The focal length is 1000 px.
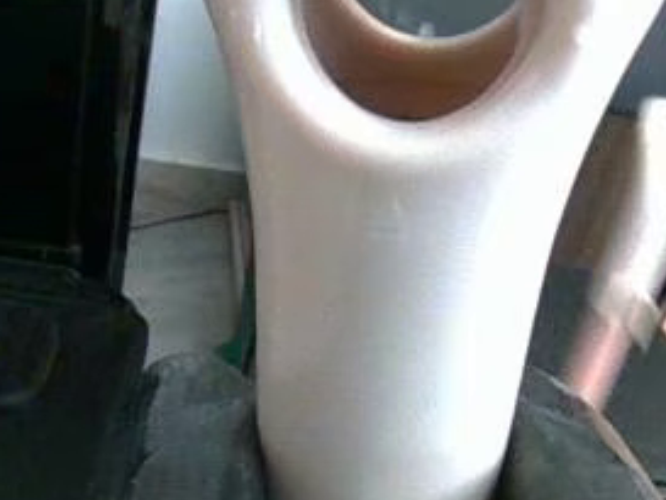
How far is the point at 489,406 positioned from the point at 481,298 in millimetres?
11

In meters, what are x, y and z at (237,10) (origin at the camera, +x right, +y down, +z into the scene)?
(-0.006, -0.016, 0.067)

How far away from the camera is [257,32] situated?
66 mm

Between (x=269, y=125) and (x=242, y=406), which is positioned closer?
(x=269, y=125)

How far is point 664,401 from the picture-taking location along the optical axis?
858 mm

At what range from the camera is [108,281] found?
1.160m

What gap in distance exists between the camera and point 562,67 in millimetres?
63

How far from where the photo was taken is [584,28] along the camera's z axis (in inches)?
2.47

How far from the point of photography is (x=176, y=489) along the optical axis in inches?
3.06

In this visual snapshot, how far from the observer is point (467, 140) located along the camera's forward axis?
0.062 meters

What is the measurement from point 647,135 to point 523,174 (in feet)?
3.049

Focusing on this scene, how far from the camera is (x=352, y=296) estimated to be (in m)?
0.068

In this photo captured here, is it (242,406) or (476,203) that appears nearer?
(476,203)

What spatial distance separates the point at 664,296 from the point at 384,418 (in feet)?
3.261

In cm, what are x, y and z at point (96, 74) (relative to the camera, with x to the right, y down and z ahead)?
(-24.3, -17.9, 103.0)

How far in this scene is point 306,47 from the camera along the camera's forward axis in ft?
0.219

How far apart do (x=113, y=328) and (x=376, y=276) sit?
38.70 inches

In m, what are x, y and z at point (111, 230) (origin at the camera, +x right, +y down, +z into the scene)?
(-0.250, -0.022, 1.116)

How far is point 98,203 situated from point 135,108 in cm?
11.7
